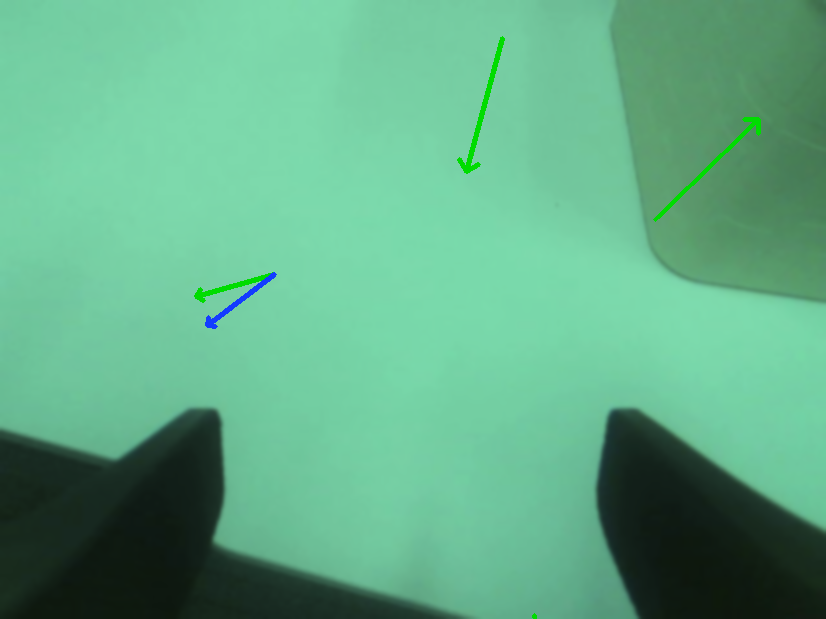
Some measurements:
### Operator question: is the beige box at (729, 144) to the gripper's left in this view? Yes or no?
No

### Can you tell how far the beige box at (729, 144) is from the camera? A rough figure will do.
The depth of the beige box at (729, 144) is 363 mm.

